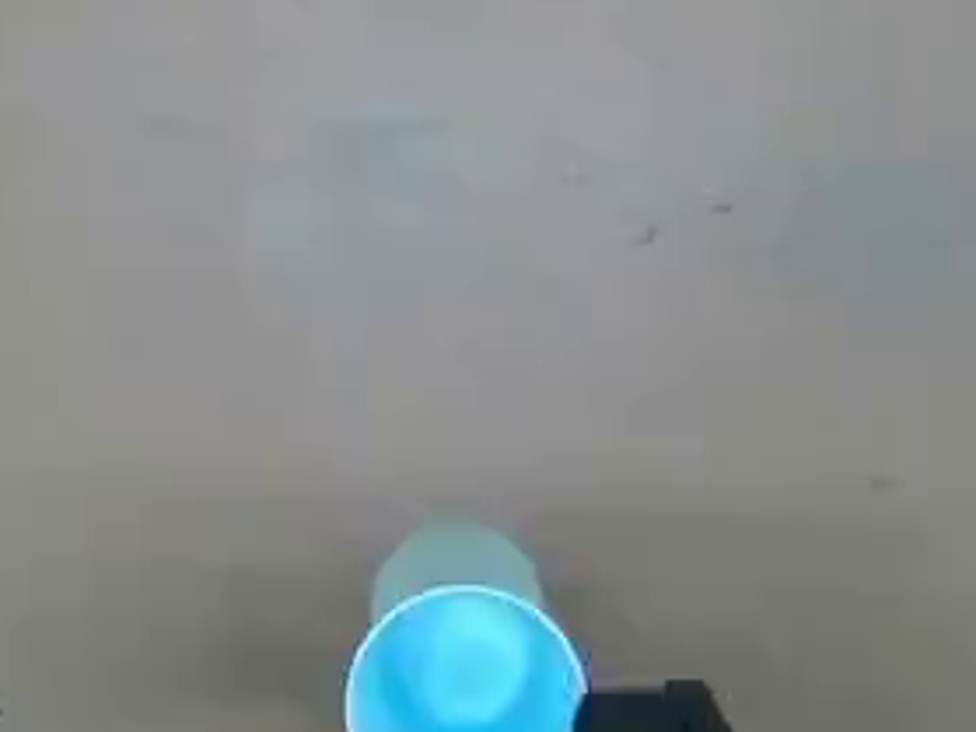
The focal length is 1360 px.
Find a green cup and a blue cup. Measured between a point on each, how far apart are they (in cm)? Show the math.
Green cup: at (460, 558), depth ≈ 54.9 cm
Blue cup: at (467, 705), depth ≈ 52.1 cm
Gap across the image ≈ 5.1 cm
Depth gap = 54.9 − 52.1 = 2.8 cm
Total distance = √(gap across the image² + depth gap²) = √(5.1² + 2.8²) = 5.8 cm
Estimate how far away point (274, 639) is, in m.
0.593
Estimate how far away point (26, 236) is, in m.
0.596
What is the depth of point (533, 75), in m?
0.585
